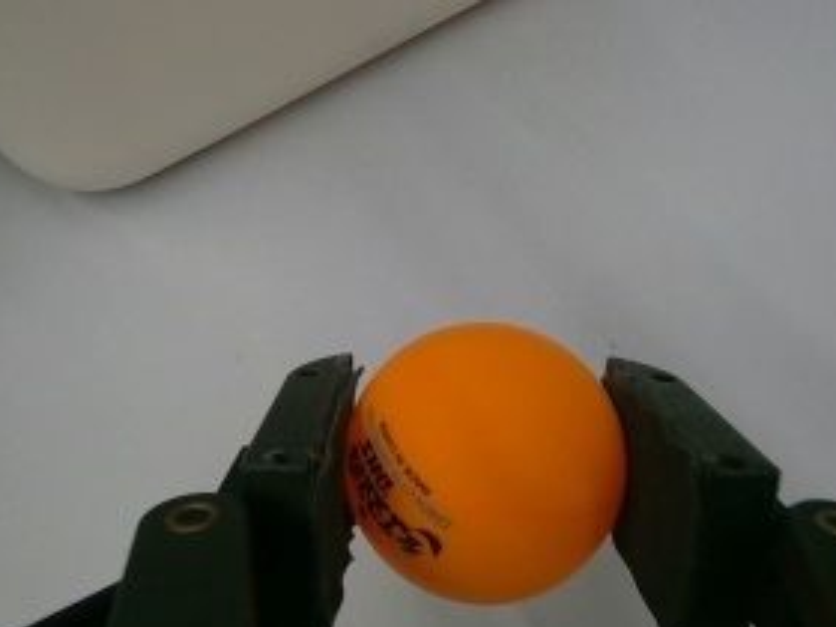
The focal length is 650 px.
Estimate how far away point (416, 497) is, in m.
0.08
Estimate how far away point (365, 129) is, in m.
0.22
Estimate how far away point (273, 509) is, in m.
0.07
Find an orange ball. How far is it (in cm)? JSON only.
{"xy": [488, 446], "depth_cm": 7.5}
